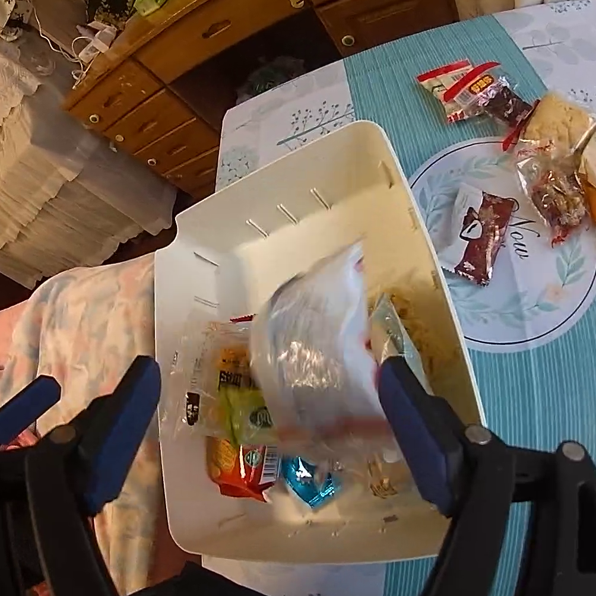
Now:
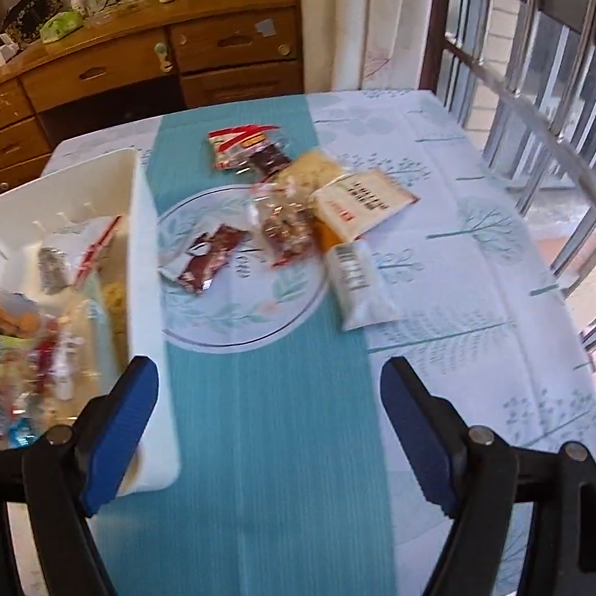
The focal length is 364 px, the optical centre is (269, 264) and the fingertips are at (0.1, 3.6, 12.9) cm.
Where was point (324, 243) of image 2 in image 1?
[595, 211]
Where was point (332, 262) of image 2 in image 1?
out of view
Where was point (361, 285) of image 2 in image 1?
out of view
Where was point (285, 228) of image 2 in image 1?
[561, 198]
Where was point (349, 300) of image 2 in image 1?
out of view
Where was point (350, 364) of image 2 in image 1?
out of view
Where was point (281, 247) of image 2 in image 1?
[559, 221]
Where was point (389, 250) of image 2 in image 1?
out of view
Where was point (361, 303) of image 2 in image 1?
out of view
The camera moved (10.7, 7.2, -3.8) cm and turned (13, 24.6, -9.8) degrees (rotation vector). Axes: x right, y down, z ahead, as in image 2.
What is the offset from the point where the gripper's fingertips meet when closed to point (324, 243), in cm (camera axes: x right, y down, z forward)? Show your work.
Match in image 1: (595, 211)
Lens distortion: significant, but it mostly cancels in the depth
Without the rotation = (595, 211) rotated by (-13, -24.6, 9.8) degrees = (380, 330)
Disparity in y = 330 − 243 = 87 px
Pixels from centre = 330 − 264 = 66 px
Depth = (focal length × move down − pixels from centre × move ahead) ÷ disparity = (364 × 7.2 − 66 × (-3.8)) ÷ 87 = (2620.8 − (-250.8)) ÷ 87 = 2871.6 ÷ 87 = 33.0 cm
Right of the camera = (x − centre x) × depth ÷ focal length = (324 − 269) × 33.0 ÷ 364 = 5.0 cm
Down from the camera = (y − centre y) × depth ÷ focal length = (243 − 264) × 33.0 ÷ 364 = -1.9 cm
From the fingertips = (right, down, depth) − fingertips = (5.0, -1.9, 33.0) − (0.1, 3.6, 12.9) = (4.9, -5.5, 20.1) cm
Between the fingers? no
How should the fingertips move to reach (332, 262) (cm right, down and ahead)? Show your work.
Match in image 1: out of view, so can't triangulate
Estimated depth ≈ 32.5 cm
Right of the camera = (x − centre x) × depth ÷ focal length = (332 − 269) × 32.5 ÷ 364 = 5.6 cm
Down from the camera = (y − centre y) × depth ÷ focal length = (262 − 264) × 32.5 ÷ 364 = -0.2 cm
From the fingertips = (right, down, depth) − fingertips = (5.6, -0.2, 32.5) − (0.1, 3.6, 12.9) = (5.5, -3.8, 19.6) cm
Between the fingers? no
